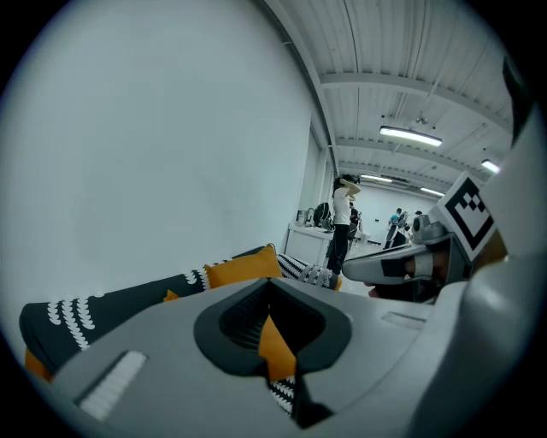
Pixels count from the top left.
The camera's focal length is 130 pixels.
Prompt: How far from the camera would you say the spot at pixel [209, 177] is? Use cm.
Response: about 56.4 cm

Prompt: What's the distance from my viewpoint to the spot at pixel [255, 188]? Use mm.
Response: about 878 mm

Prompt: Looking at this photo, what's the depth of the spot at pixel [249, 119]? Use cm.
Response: about 67.0 cm

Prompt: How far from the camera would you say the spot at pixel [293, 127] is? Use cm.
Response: about 116.7 cm

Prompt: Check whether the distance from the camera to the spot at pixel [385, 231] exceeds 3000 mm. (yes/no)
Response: yes

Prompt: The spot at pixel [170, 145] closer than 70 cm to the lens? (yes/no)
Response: yes

